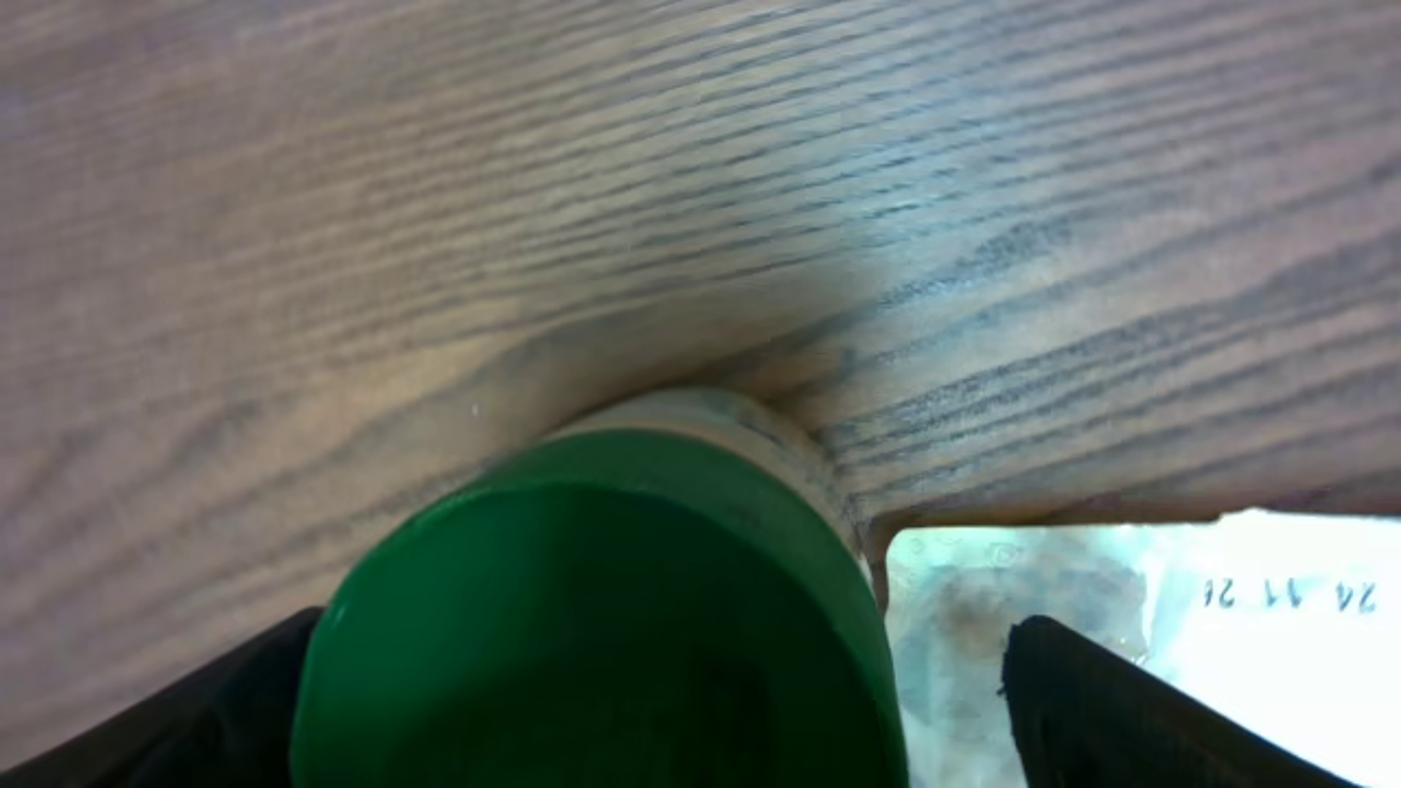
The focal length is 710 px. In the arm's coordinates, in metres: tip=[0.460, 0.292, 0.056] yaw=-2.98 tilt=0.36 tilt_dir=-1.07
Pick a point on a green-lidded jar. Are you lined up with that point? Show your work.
Green-lidded jar: at (605, 624)
Where the gripper would land: (692, 651)
Error right in the image: about -0.005 m
Error up in the image: about 0.014 m
Image right, in the arm's axes = (cos(yaw), sin(yaw)) = (cos(-2.98), sin(-2.98)) = (-0.987, -0.161)
Image up, in the arm's axes = (-sin(yaw), cos(yaw)) = (0.161, -0.987)
Move = error right * image right + error up * image up = -0.005 * (-0.987, -0.161) + 0.014 * (0.161, -0.987) = (0.007, -0.013) m
Goal = tip + move = (0.460, 0.292) + (0.007, -0.013) = (0.467, 0.279) m
Distance to move = sqrt(0.007^2 + (-0.013)^2) = 0.015 m
Lined up (within 0.02 m)? 0.015 < 0.02, so yes
